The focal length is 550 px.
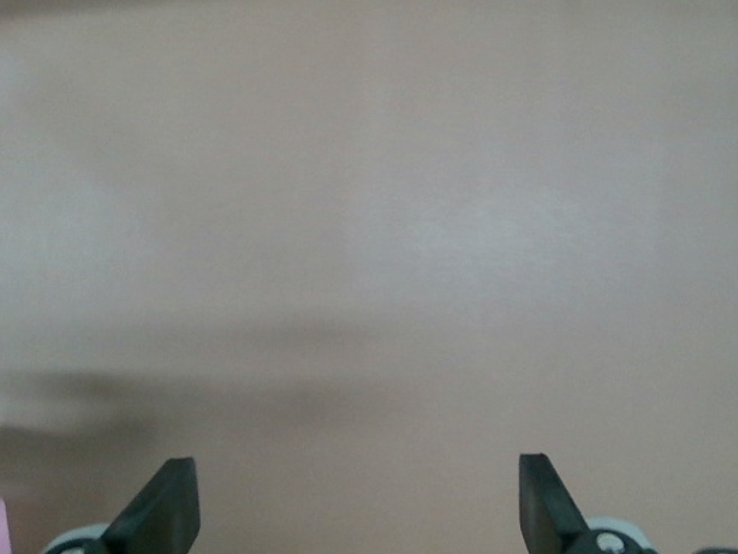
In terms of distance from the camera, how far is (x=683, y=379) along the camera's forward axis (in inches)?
22.40

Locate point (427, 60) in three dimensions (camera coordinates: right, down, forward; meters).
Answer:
(0.063, -0.234, 0.579)

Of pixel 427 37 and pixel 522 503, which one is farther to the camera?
pixel 427 37

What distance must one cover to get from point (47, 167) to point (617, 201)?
2.043 feet

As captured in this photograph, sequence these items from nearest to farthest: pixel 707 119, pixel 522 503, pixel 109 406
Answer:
pixel 522 503, pixel 707 119, pixel 109 406

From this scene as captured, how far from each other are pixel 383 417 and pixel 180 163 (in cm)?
35.4

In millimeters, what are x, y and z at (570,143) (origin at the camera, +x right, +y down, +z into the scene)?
(216, -143, 570)

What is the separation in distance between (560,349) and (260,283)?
1.084 ft

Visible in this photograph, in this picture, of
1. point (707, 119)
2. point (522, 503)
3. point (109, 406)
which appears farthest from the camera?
point (109, 406)

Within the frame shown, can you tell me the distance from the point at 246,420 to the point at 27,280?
0.29 metres

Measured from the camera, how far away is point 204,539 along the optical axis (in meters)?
0.61

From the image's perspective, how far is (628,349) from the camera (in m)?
0.57

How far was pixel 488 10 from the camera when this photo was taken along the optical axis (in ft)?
1.88

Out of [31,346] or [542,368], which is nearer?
[542,368]

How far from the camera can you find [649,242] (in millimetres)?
567

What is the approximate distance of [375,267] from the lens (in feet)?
1.94

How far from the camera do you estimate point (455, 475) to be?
590 mm

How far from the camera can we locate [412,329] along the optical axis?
0.59m

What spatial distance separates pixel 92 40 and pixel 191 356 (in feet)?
1.20

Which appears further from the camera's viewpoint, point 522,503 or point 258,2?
point 258,2

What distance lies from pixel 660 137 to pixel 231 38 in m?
0.48

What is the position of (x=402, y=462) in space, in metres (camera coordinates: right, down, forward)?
(0.036, 0.201, 0.594)

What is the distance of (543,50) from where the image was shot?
0.57 metres
